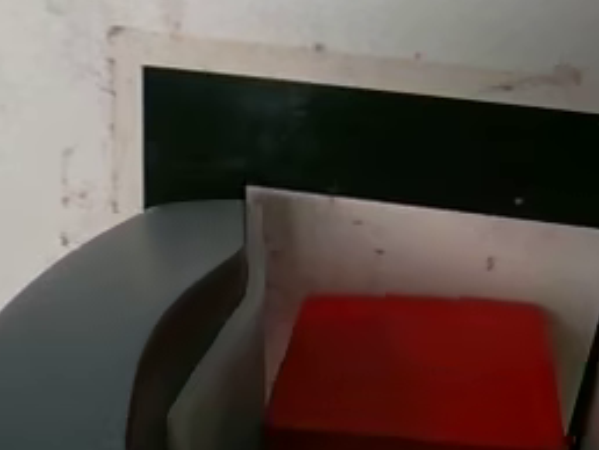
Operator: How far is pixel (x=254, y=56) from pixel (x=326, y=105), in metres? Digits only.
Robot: 0.014
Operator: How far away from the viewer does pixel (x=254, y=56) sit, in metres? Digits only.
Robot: 0.146
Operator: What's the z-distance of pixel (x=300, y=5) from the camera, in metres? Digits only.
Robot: 0.142
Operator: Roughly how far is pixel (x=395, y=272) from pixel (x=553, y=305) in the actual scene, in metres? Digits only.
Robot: 0.027
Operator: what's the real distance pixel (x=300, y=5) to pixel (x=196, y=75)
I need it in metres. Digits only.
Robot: 0.020
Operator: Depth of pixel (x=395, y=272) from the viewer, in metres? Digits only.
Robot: 0.157
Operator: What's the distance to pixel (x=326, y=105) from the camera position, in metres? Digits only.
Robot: 0.148
